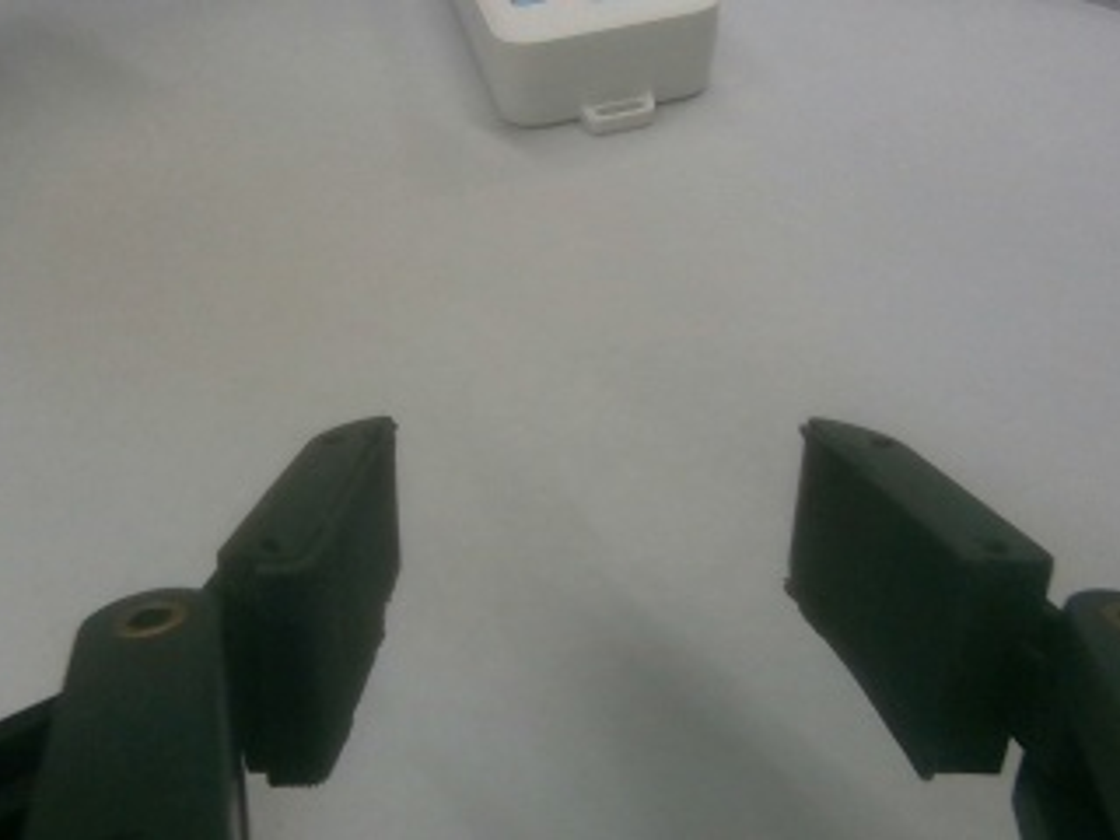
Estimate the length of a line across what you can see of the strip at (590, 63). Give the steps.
Actual size ≈ 6.9 cm
Endpoints: (481, 63), (708, 63)
Size in the image = 708 - 481 = 227 px
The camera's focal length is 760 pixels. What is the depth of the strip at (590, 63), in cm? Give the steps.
Distance = focal length * actual size / size in the image = 760 * 6.9 / 227 = 23.1 cm
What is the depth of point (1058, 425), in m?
0.159
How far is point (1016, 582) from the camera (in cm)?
6.7
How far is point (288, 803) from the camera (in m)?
0.124
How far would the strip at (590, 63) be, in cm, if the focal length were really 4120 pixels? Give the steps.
Distance = focal length * actual size / size in the image = 4120 * 6.9 / 227 = 125.2 cm
